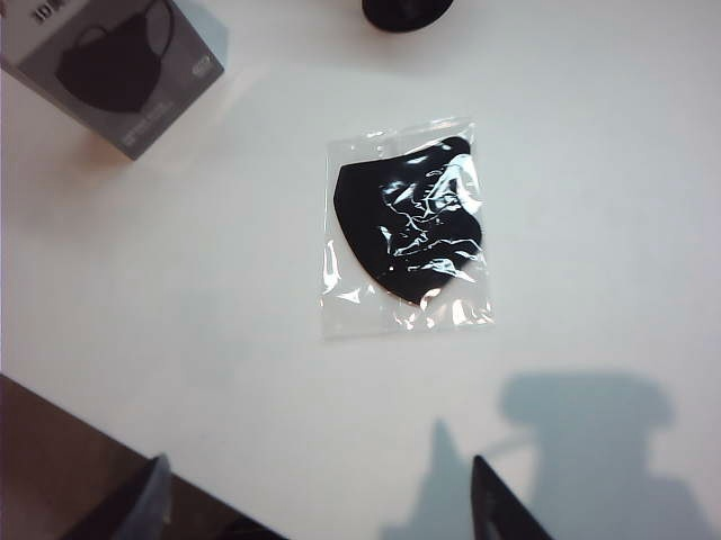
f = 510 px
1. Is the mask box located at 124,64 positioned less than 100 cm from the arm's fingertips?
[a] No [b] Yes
b
